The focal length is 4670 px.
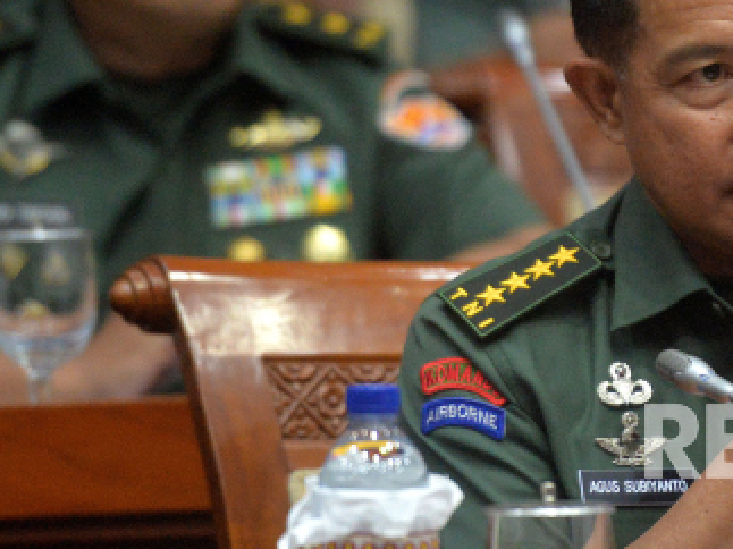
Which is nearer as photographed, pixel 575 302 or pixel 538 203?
pixel 575 302

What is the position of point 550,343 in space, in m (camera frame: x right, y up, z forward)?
(0.15, -0.06, 3.92)

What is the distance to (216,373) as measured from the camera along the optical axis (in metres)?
4.19

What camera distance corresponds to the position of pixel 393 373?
4381 millimetres

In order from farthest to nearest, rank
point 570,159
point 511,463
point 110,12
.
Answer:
1. point 110,12
2. point 570,159
3. point 511,463

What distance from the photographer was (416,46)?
816 centimetres

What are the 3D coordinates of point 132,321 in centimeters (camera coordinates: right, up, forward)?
(-21, -4, 424)

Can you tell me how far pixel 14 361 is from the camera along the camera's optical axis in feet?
18.0

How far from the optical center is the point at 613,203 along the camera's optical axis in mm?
4151

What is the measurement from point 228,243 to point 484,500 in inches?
108

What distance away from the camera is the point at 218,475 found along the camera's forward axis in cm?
411

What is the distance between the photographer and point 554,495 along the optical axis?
12.4ft

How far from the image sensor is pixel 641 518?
3793 millimetres

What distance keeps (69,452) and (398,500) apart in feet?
6.83

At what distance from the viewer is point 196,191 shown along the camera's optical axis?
660cm

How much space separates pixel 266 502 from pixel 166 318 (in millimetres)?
211

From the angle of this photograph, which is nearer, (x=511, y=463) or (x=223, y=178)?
(x=511, y=463)

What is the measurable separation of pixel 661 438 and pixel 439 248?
241 centimetres

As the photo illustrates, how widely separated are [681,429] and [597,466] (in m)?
0.09

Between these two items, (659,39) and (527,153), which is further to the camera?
(527,153)

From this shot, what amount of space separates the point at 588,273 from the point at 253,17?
9.17 ft

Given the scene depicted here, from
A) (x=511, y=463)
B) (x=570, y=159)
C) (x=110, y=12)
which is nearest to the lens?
(x=511, y=463)

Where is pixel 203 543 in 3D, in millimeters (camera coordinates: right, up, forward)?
(-177, -291, 5081)
